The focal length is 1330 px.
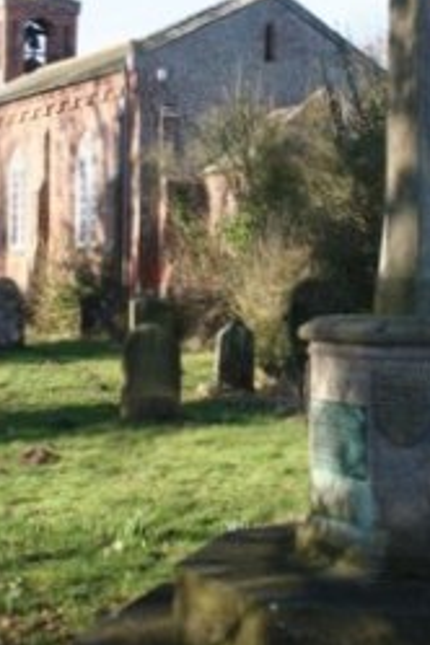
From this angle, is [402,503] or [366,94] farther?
[366,94]

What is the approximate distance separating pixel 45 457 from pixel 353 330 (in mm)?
6866

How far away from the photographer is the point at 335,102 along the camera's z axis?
58.7ft

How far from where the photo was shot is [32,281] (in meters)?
35.4

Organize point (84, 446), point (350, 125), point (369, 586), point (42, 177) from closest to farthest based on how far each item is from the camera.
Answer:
point (369, 586)
point (84, 446)
point (350, 125)
point (42, 177)

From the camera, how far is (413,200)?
17.7ft

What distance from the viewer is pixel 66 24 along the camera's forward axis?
135ft

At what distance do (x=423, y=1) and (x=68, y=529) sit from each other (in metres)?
4.66

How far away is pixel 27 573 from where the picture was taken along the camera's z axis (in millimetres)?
7703

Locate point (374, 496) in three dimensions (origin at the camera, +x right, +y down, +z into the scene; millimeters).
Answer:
(625, 673, 5294)

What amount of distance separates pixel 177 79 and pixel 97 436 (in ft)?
62.6

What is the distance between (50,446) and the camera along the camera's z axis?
41.1 feet

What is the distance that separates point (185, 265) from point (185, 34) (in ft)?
23.1

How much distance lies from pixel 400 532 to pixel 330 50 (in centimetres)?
2847

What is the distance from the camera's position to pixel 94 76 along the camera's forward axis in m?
32.9

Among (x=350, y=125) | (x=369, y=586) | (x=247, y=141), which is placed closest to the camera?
(x=369, y=586)

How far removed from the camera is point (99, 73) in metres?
32.6

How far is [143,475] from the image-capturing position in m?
11.0

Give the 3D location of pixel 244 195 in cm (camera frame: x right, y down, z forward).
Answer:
(53, -226, 2364)

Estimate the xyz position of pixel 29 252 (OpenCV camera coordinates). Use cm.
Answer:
(-513, -196, 3727)

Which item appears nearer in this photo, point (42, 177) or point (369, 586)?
point (369, 586)

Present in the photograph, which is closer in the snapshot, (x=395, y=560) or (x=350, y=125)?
(x=395, y=560)

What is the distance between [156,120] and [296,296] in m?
14.3
